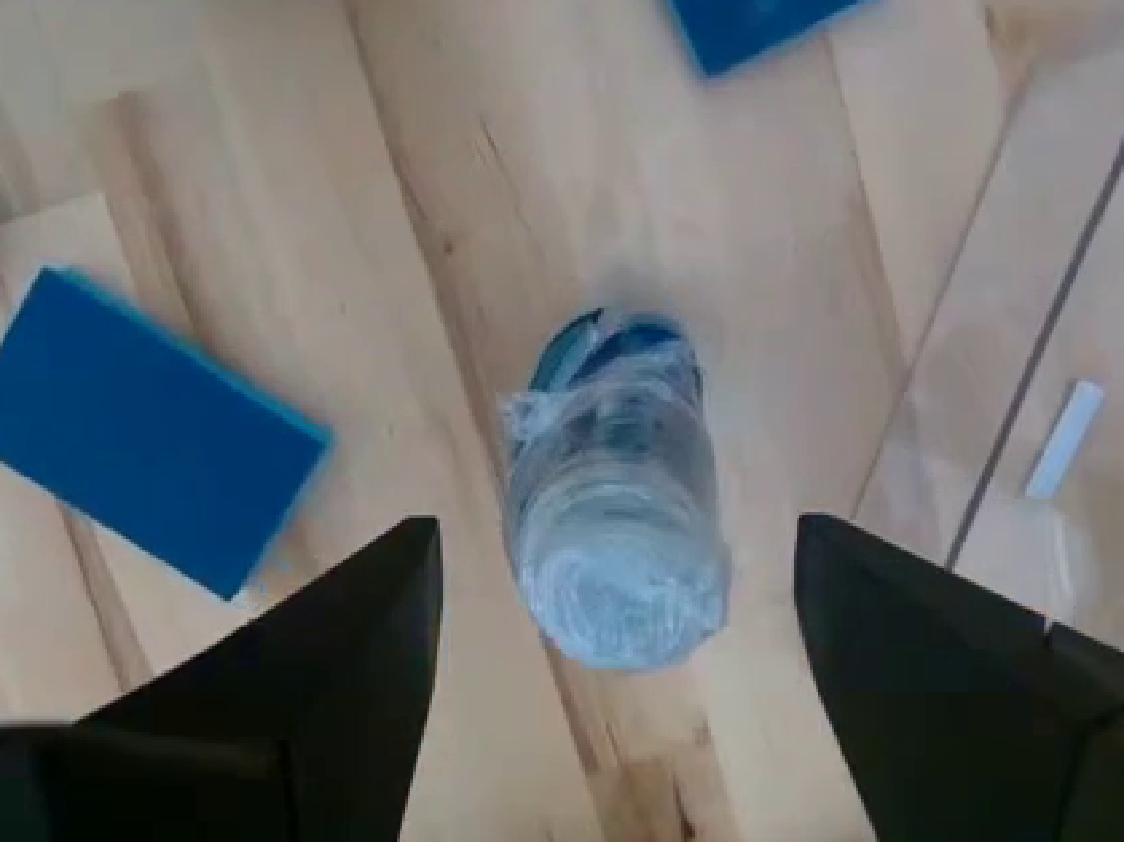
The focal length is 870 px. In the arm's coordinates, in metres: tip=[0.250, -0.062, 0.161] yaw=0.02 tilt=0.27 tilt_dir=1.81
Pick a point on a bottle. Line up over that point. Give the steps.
Bottle: pixel (621, 559)
Spot straight below the gripper: (624, 545)
Offset right in the picture: about 0.000 m
Offset up in the picture: about -0.002 m
Picture right, in the arm's axes = (cos(yaw), sin(yaw)) = (cos(0.02), sin(0.02)) = (1.000, 0.020)
Picture up, in the arm's axes = (-sin(yaw), cos(yaw)) = (-0.020, 1.000)
Move = offset right * picture right + offset up * picture up = 0.000 * (1.000, 0.020) + (-0.002) * (-0.020, 1.000) = (0.000, -0.002) m
Target = tip + move = (0.250, -0.062) + (0.000, -0.002) = (0.250, -0.064) m
Length of the move = sqrt(0.000^2 + (-0.002)^2) = 0.002 m
Lined up before the move (within 0.02 m)? 0.002 < 0.02, so yes
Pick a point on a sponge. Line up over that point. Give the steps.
Sponge: pixel (105, 411)
Spot straight below the gripper: (624, 545)
Offset right in the picture: about -0.161 m
Offset up in the picture: about 0.005 m
Picture right, in the arm's axes = (cos(yaw), sin(yaw)) = (cos(0.02), sin(0.02)) = (1.000, 0.020)
Picture up, in the arm's axes = (-sin(yaw), cos(yaw)) = (-0.020, 1.000)
Move = offset right * picture right + offset up * picture up = -0.161 * (1.000, 0.020) + 0.005 * (-0.020, 1.000) = (-0.161, 0.002) m
Target = tip + move = (0.250, -0.062) + (-0.161, 0.002) = (0.089, -0.060) m
Length of the move = sqrt((-0.161)^2 + 0.002^2) = 0.161 m
Lined up before the move (within 0.02 m)? 0.161 >= 0.02, so no
